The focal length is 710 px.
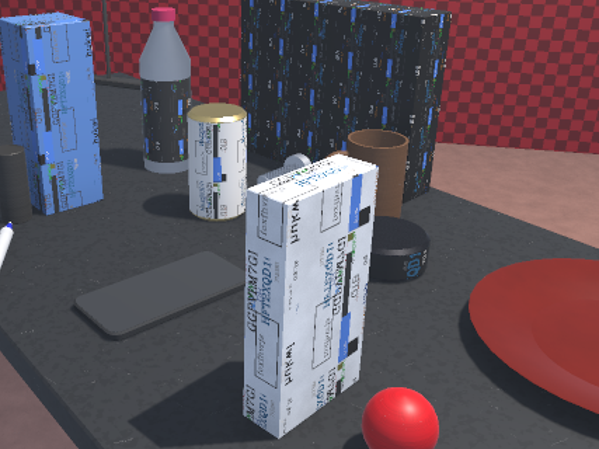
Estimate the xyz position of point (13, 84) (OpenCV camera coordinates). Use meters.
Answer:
(-0.321, -0.157, 0.766)

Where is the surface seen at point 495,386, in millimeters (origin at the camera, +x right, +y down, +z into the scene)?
(147, 122, 557)

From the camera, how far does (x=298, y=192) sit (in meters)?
0.43

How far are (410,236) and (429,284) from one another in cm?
5.0

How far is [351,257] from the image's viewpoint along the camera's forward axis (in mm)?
487

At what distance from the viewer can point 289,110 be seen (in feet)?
3.09

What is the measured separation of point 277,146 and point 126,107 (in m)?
0.36

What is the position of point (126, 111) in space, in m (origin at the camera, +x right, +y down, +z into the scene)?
(-0.294, -0.193, 1.183)

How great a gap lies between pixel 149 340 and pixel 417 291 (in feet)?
0.84

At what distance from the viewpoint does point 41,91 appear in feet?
2.42

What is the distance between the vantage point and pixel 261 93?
96.8 cm

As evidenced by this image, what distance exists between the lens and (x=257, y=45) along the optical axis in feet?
3.11

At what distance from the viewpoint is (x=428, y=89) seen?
82.8 centimetres

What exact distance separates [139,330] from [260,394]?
0.498 ft

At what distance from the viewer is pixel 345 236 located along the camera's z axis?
474 mm

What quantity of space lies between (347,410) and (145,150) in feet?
1.74

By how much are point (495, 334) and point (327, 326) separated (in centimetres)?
17.4

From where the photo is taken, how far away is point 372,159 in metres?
0.78
